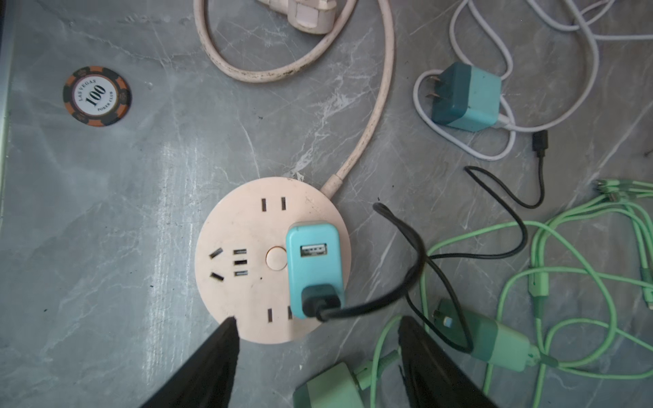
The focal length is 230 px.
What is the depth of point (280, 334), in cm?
14.7
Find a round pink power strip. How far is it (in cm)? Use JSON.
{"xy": [241, 269], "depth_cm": 14.4}
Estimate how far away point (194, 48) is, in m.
0.174
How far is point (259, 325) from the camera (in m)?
0.145
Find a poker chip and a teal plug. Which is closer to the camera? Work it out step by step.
Poker chip: at (96, 89), depth ≈ 16.0 cm
Teal plug: at (468, 88), depth ≈ 18.1 cm
Compare the depths: 16.0 < 18.1
Closer: poker chip
